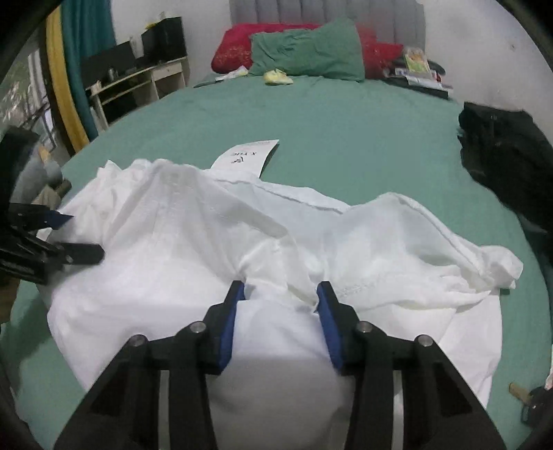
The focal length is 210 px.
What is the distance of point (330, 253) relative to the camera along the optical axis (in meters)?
0.150

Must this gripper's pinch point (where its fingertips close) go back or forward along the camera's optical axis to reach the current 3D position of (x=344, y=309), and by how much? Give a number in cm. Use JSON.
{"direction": "back", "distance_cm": 4.2}

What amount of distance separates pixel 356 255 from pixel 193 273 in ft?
0.402

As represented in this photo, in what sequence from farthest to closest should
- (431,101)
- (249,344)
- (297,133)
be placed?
(431,101) > (297,133) > (249,344)

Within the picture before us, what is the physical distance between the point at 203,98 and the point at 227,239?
67.9 centimetres

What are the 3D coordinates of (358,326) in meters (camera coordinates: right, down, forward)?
(0.030, 0.037, 0.071)

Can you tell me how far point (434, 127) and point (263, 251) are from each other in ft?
1.573

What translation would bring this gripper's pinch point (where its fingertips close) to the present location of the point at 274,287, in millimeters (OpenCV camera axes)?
(-5, 1, 5)

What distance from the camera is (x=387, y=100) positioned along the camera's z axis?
18.65 inches

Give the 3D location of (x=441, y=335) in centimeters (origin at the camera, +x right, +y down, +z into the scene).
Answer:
(10.6, 6.9, 9.5)

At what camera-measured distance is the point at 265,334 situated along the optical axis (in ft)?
0.294

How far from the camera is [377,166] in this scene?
0.232 meters

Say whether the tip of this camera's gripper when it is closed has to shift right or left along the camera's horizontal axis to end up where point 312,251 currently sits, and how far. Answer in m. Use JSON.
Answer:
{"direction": "right", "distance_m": 0.023}

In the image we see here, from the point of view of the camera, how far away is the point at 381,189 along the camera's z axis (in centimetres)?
20.3

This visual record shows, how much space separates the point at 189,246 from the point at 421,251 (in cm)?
19.2

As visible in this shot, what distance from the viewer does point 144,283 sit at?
0.462 ft

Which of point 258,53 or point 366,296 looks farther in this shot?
point 258,53

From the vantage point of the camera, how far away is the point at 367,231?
161 mm

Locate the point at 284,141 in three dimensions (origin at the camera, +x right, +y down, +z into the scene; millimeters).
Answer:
(6, -130, 289)

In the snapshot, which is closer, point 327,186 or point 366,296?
point 366,296

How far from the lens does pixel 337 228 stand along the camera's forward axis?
0.551ft

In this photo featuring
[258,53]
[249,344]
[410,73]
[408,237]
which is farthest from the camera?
[258,53]

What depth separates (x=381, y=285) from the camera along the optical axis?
129 millimetres

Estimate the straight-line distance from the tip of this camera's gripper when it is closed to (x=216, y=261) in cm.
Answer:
5.5

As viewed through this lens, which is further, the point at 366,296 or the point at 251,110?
the point at 251,110

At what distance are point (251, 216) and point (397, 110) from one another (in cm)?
48.8

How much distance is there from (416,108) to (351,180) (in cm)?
49.7
